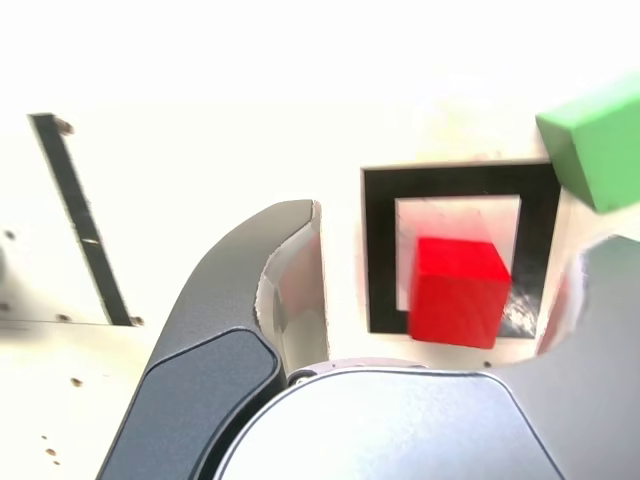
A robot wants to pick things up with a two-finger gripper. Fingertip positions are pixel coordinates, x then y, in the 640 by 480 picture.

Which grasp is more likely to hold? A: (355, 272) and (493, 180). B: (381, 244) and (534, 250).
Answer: B

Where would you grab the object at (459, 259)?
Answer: [[393, 310], [520, 252]]

